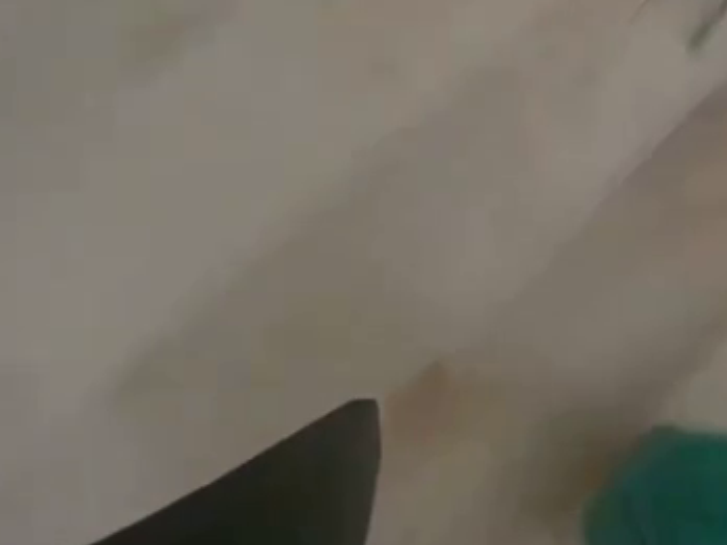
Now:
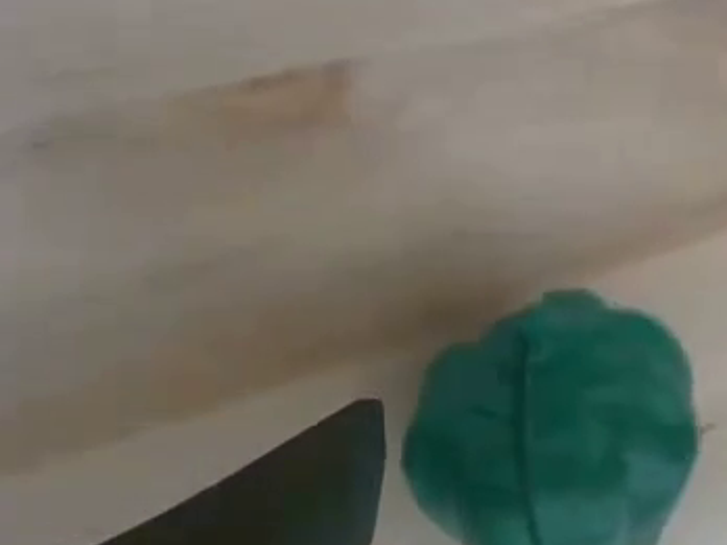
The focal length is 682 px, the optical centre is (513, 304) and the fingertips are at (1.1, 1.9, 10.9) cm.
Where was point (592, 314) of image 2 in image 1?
[674, 449]
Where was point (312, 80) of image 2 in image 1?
[418, 388]
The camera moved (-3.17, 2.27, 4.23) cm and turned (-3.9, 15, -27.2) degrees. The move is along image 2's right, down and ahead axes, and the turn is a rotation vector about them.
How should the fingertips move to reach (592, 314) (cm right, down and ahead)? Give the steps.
Same point in image 1: (674, 449)
Lens distortion: small
Corrected for the turn = (674, 449) rotated by (3.9, -15, 27.2) degrees = (428, 415)
Parallax in x = 428 - 592 = -164 px
Pixels from centre = 428 - 513 = -85 px
Depth = (focal length * move right - pixels from centre * move ahead) / parallax = (682 * (-3.17) - (-85) * 4.23) / (-164) = (-2161.94 - (-359.55)) / (-164) = -1802.39 / (-164) = 11.0 cm
Right of the camera = (x - centre x) * depth / focal length = (592 - 513) * 11.0 / 682 = 1.3 cm
Down from the camera = (y - centre y) * depth / focal length = (314 - 304) * 11.0 / 682 = 0.2 cm
Offset = (right, down, depth) - fingertips = (1.3, 0.2, 11.0) - (1.1, 1.9, 10.9) = (0.2, -1.7, 0.1) cm
Between the fingers? maybe
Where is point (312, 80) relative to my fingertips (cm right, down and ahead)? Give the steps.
Same point in image 1: (418, 388)
Lens distortion: small
Corrected for the turn = (418, 388) rotated by (3.9, -15, 27.2) degrees = (212, 247)
Parallax in y = 247 - 80 = 167 px
Pixels from centre = 247 - 304 = -57 px
Depth = (focal length * move down - pixels from centre * move ahead) / parallax = (682 * 2.27 - (-57) * 4.23) / 167 = (1548.14 - (-241.11)) / 167 = 1789.25 / 167 = 10.7 cm
Right of the camera = (x - centre x) * depth / focal length = (312 - 513) * 10.7 / 682 = -3.2 cm
Down from the camera = (y - centre y) * depth / focal length = (80 - 304) * 10.7 / 682 = -3.5 cm
Offset = (right, down, depth) - fingertips = (-3.2, -3.5, 10.7) - (1.1, 1.9, 10.9) = (-4.3, -5.4, -0.2) cm
Between the fingers? no
